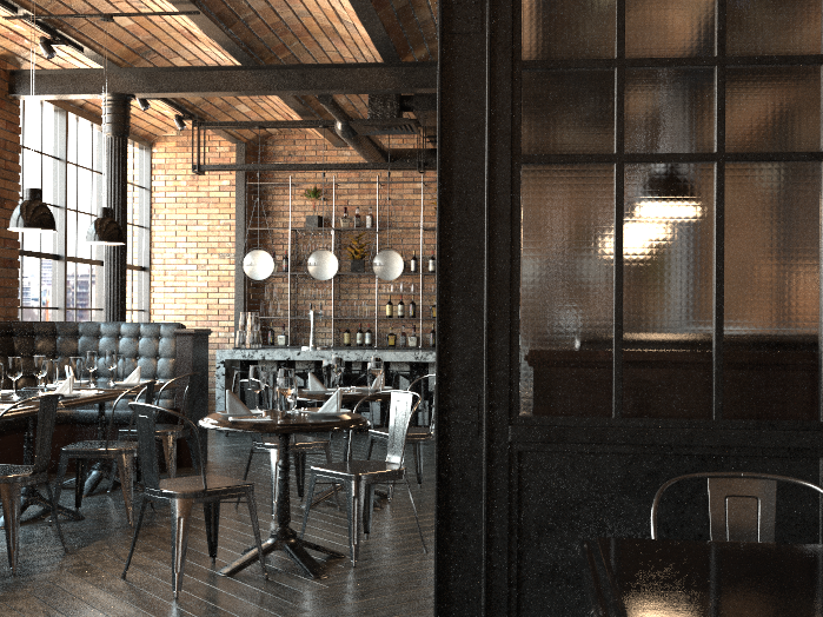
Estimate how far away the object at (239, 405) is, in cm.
524.3
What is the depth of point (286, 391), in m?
5.08
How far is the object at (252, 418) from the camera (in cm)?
504.7
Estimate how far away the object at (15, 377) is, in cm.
633.1
